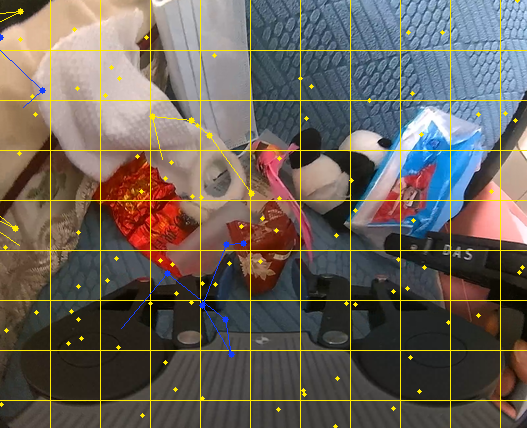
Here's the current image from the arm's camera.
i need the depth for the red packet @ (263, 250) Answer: Close to 15.8 centimetres.
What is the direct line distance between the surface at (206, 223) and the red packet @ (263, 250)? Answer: Around 4.1 centimetres, point to point.
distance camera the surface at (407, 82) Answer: 18.1 centimetres.
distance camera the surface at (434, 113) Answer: Its depth is about 17.0 centimetres.
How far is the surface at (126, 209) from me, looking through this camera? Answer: Roughly 15.5 centimetres from the viewpoint.
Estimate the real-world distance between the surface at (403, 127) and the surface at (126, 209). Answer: My estimate is 23.6 centimetres.
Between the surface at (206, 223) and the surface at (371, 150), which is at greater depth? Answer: Looks like the surface at (371, 150).
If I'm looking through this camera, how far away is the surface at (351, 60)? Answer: Looks like 18.1 centimetres.
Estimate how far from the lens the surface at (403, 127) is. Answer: Roughly 18.9 centimetres.
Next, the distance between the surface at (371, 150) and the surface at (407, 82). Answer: They're about 7.9 centimetres apart.
